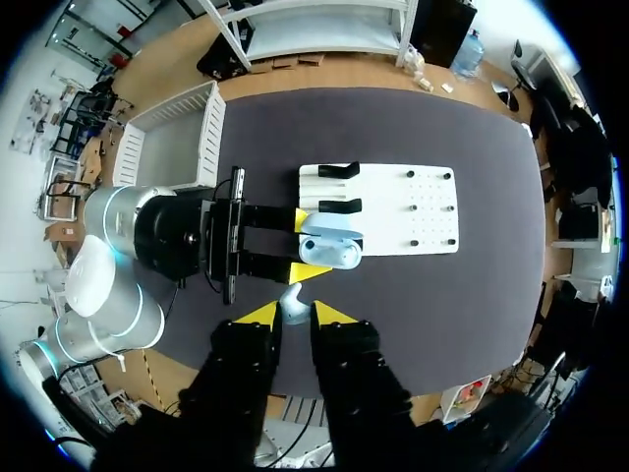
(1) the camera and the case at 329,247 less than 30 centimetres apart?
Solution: yes
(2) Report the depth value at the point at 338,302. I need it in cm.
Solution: The camera is 34.7 centimetres from the point at 338,302.
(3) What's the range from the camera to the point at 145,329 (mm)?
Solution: Looks like 217 millimetres.
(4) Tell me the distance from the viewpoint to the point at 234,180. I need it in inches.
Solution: Estimated at 7.4 inches.
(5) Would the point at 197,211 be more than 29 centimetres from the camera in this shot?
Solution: no
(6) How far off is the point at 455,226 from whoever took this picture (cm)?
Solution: The depth is 30.8 centimetres.
